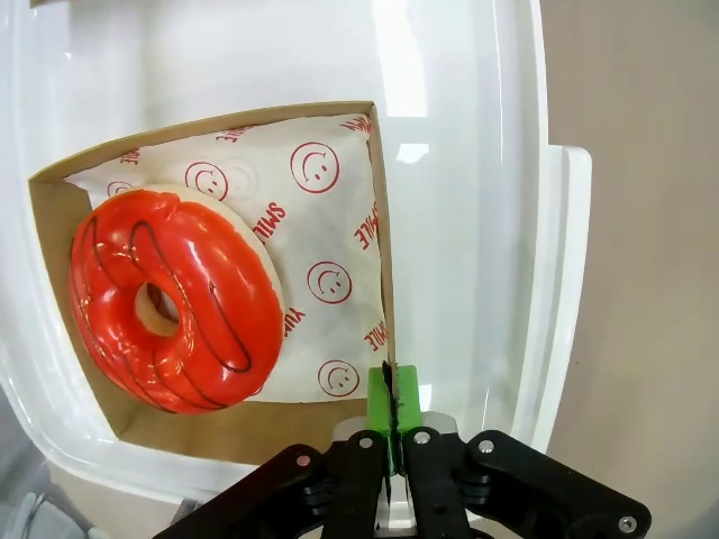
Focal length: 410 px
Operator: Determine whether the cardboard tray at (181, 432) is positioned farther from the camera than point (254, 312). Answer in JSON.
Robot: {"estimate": true}
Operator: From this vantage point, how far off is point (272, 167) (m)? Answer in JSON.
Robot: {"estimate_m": 0.143}
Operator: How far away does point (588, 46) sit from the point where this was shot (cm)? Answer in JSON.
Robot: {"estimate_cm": 12.6}
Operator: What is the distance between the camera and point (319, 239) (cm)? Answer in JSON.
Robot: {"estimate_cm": 15.2}
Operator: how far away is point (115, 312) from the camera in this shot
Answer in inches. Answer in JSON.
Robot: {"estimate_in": 5.4}
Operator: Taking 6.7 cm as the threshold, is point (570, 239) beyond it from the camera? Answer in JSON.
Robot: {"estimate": true}
